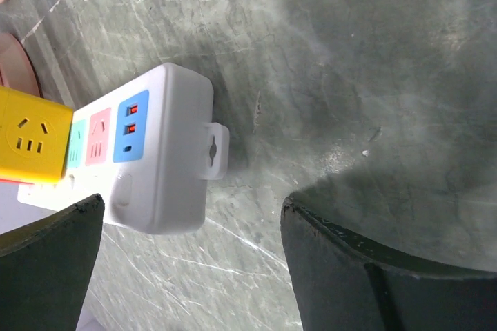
- The yellow cube adapter @ 15,144 is where the white power strip @ 148,151 has to end up. Which way does it move, left or right?
- Left
- For the yellow cube adapter @ 15,144 to reach the white power strip @ 148,151, which depth direction relative to the camera is needed: farther or closer?
- Closer
